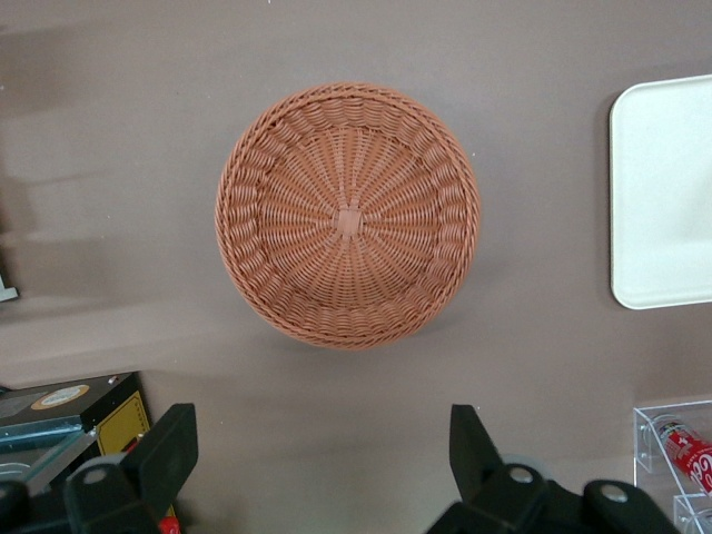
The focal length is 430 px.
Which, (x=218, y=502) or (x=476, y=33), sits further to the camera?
(x=218, y=502)

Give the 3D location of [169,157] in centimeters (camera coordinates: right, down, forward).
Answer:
(-23.0, -14.0, 52.2)

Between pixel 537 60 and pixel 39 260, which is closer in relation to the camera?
pixel 537 60

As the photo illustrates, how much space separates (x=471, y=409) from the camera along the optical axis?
14.1cm

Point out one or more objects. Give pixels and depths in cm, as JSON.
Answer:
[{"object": "tray", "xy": [669, 189], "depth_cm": 50.9}, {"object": "basket", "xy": [348, 217], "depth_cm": 51.8}]

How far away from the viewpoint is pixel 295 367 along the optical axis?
0.570 metres

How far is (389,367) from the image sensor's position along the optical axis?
1.856ft

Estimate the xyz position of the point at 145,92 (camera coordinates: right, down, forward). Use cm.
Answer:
(-25.4, -21.4, 50.9)

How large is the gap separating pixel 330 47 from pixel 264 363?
1.303ft

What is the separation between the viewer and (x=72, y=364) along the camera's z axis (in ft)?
1.899

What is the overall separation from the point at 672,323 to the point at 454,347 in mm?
276

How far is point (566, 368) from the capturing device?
0.558 metres

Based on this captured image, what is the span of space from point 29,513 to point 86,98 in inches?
21.68

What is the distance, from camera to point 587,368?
0.557 meters

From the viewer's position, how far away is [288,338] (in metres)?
0.562

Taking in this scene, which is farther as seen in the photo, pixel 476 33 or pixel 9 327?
pixel 9 327

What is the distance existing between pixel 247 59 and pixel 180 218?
206mm

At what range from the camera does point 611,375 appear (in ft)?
1.831
